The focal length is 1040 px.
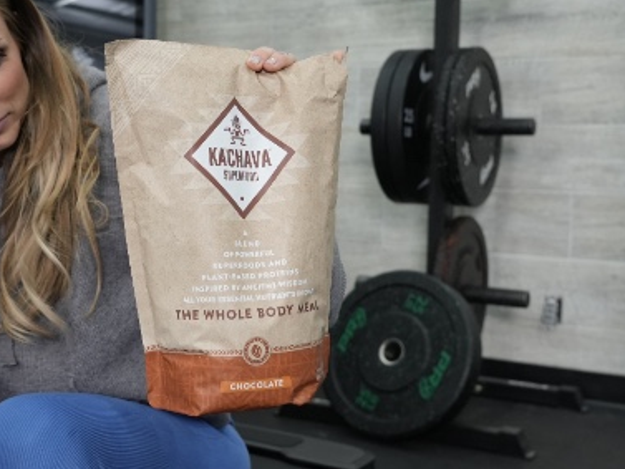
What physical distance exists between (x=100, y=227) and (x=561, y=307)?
2.12 meters

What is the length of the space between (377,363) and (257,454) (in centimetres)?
86

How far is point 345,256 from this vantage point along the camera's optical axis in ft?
10.9

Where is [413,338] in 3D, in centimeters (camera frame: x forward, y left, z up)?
(252, -23, -25)

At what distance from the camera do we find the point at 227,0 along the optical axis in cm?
342

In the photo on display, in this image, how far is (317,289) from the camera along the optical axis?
1113 millimetres

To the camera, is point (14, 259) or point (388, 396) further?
point (388, 396)

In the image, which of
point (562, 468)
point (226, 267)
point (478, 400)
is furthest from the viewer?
point (478, 400)

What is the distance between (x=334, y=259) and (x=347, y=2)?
2176 mm

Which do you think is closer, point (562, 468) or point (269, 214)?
point (269, 214)

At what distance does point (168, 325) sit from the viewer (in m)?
1.06

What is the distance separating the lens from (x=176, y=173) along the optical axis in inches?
41.4

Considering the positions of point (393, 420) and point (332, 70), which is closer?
point (332, 70)

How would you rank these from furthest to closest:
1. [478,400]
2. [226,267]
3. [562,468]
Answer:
1. [478,400]
2. [562,468]
3. [226,267]

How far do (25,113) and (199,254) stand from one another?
12.1 inches

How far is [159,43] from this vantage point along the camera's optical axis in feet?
3.49

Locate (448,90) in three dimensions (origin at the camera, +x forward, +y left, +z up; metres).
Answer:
(2.63, -0.33, 0.36)

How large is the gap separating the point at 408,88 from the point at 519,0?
587mm

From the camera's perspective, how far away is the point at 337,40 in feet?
10.7

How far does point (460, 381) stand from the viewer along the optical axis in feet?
7.96

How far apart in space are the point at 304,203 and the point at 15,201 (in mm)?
352

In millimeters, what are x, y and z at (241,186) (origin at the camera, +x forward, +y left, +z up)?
(1067, 74, 49)

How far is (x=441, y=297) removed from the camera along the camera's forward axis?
2.52 metres
